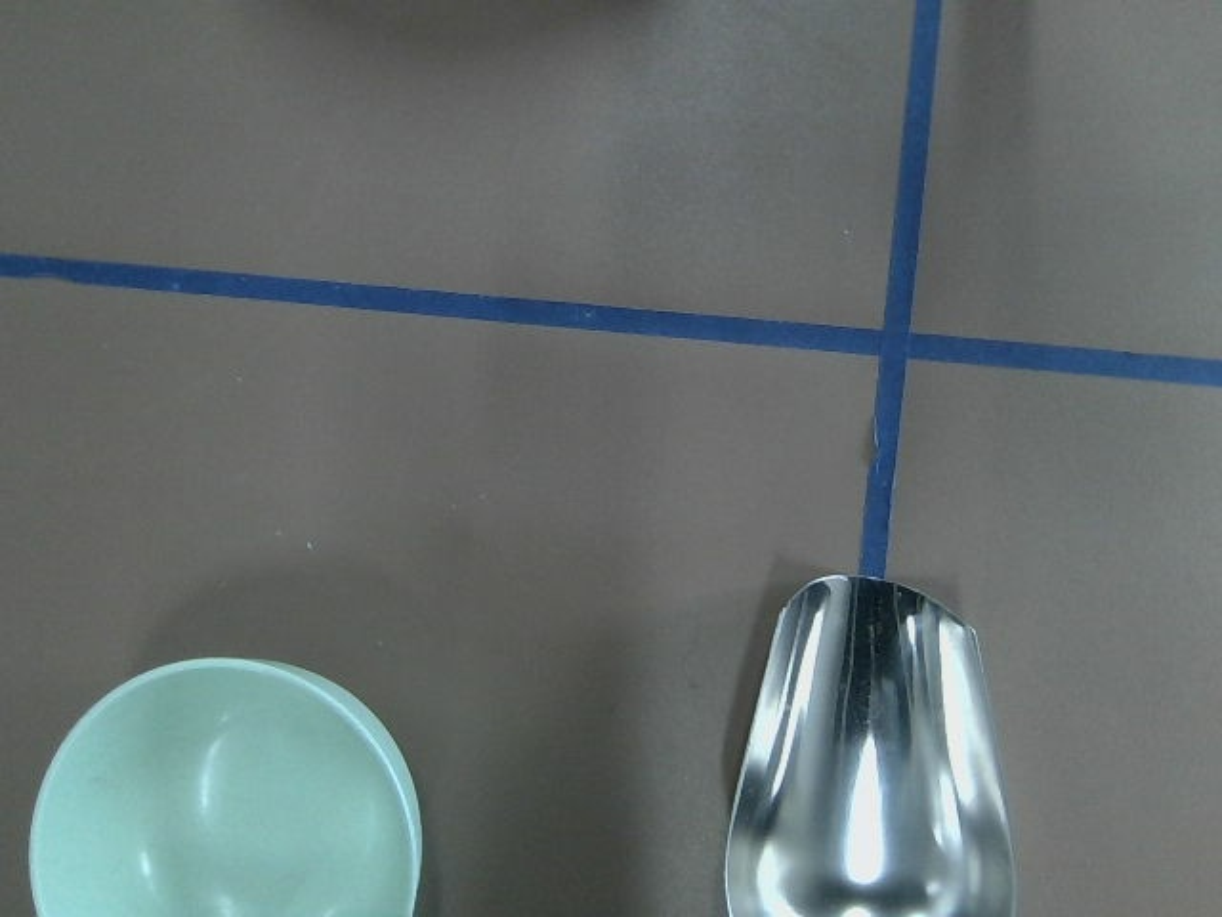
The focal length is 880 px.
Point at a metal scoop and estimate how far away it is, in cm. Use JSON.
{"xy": [869, 767], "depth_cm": 31.8}
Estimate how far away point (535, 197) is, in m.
0.35
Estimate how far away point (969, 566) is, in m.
0.33
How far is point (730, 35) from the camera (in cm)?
34.6
